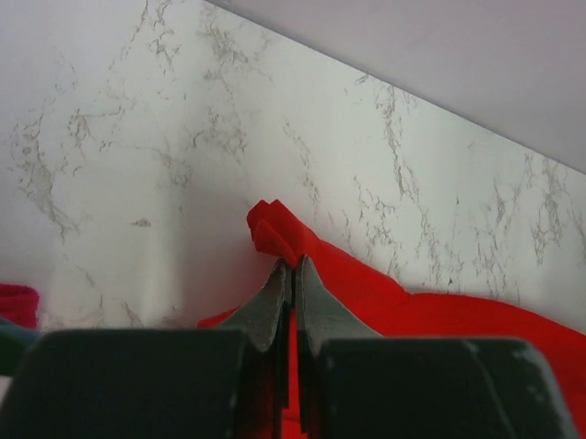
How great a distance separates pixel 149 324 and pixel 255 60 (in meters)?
0.211

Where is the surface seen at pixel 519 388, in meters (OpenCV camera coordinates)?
(0.019, 0.014, 0.030)

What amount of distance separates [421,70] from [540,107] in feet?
0.402

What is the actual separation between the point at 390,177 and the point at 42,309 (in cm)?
28.5

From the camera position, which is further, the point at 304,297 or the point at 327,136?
the point at 327,136

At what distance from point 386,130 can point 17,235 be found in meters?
0.294

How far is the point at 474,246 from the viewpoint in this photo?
382 mm

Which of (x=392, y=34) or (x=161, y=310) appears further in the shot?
(x=392, y=34)

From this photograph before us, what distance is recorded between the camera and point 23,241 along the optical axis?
0.215 m

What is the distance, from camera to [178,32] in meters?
0.259

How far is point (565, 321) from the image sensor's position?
0.450 meters

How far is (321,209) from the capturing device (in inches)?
11.96

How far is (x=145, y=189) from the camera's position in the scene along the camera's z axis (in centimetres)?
24.6

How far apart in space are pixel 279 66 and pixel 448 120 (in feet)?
0.627

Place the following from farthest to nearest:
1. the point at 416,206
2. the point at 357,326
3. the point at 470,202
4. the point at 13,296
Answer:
the point at 470,202 > the point at 416,206 > the point at 13,296 > the point at 357,326

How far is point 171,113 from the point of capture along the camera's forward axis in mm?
255

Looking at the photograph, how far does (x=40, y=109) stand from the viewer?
0.728ft

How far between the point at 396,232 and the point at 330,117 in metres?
0.122

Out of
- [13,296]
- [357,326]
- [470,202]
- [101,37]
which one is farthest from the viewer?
[470,202]

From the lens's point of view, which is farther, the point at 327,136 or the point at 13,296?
the point at 327,136

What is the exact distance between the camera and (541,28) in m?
0.240

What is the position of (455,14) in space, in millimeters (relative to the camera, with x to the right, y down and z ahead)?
(111, -140, 242)

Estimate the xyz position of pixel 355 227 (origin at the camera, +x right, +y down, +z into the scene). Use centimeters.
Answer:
(5.5, 0.7, 31.7)
